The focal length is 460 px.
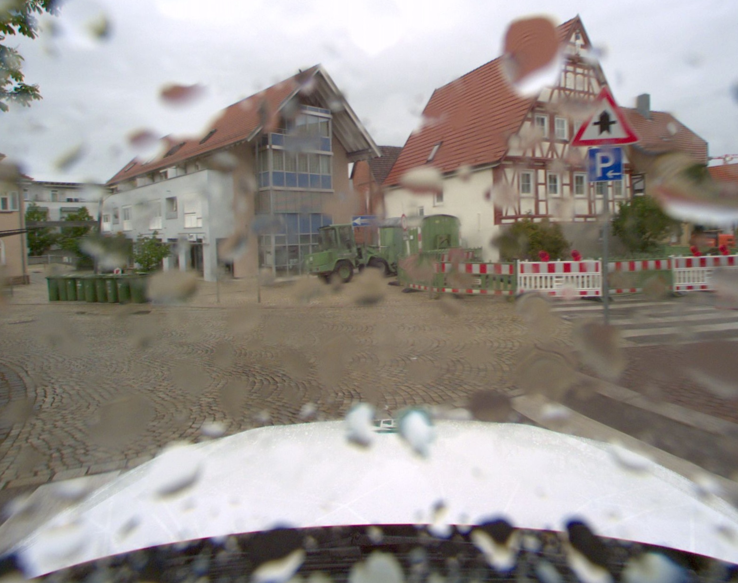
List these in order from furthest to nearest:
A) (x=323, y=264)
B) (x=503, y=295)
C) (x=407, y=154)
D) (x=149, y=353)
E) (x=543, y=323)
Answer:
(x=407, y=154) > (x=323, y=264) > (x=503, y=295) > (x=543, y=323) > (x=149, y=353)

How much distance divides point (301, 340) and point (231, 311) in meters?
5.61

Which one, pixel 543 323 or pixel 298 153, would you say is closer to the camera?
pixel 543 323

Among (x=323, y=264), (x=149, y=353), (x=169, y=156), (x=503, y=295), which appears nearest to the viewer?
(x=149, y=353)

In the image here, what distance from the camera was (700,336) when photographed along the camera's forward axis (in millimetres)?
7075

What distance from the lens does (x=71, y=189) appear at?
78346 mm

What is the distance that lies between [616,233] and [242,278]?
23.3m

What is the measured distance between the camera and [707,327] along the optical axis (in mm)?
7643

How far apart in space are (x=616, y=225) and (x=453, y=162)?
8597 mm

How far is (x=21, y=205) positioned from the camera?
1269 inches

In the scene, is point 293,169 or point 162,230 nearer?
point 293,169

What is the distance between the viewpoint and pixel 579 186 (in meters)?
22.4

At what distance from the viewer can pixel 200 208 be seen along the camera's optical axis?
31314 millimetres

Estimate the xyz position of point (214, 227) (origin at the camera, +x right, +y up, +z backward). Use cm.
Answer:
(-1016, 429, -3049)

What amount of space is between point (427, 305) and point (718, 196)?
199ft

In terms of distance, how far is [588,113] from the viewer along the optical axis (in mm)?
5465

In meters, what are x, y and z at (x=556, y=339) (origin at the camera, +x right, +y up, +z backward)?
(3.01, -0.75, -7.35)

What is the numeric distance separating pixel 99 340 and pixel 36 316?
8.46 metres

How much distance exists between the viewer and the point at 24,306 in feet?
60.8

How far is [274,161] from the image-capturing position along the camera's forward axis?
100ft

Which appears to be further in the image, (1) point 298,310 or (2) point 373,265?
(2) point 373,265

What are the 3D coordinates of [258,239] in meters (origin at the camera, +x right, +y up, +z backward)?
(-7.75, 3.68, -32.57)

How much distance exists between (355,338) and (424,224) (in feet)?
41.2
